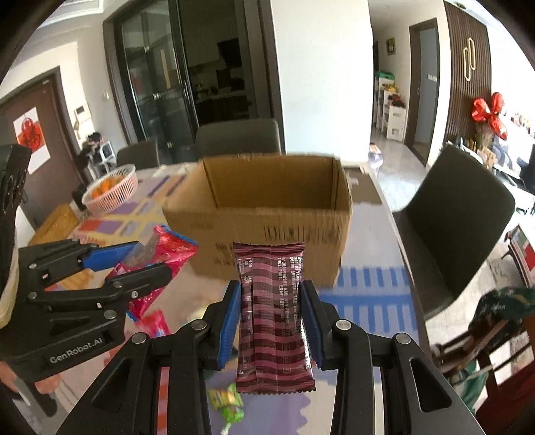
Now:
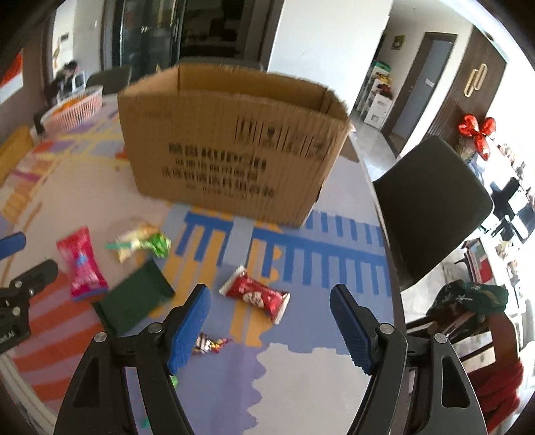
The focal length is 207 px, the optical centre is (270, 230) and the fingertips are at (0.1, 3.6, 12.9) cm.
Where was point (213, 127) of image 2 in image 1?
[247, 233]
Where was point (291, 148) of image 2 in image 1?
[309, 239]
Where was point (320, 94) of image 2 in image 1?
[329, 164]
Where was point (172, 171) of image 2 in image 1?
[222, 261]
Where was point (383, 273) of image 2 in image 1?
[408, 310]
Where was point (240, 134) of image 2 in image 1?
[269, 236]
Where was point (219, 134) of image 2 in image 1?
[253, 236]
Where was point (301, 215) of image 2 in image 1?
[331, 279]
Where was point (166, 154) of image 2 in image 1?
[214, 250]
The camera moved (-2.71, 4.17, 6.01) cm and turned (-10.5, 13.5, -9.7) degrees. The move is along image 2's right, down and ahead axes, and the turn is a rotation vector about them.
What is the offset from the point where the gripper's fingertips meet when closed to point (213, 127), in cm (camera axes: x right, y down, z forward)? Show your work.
Same point in image 1: (247, 233)
Lens distortion: too large to triangulate
Depth by eye ≈ 15.8 cm
Right of the camera ≈ -5.0 cm
Down from the camera ≈ -8.9 cm
From the fingertips = (right, down, depth) − fingertips = (-5.0, -8.9, 15.8) − (0.1, 3.6, 12.9) = (-5.1, -12.5, 2.9) cm
If I closed now, would that point be between the fingertips? no
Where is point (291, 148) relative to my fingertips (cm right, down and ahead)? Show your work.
Same point in image 1: (309, 239)
Lens distortion: too large to triangulate
Depth by eye ≈ 16.7 cm
Right of the camera ≈ 1.8 cm
Down from the camera ≈ -7.0 cm
From the fingertips = (right, down, depth) − fingertips = (1.8, -7.0, 16.7) − (0.1, 3.6, 12.9) = (1.7, -10.6, 3.8) cm
If I closed now, would that point be between the fingertips? no
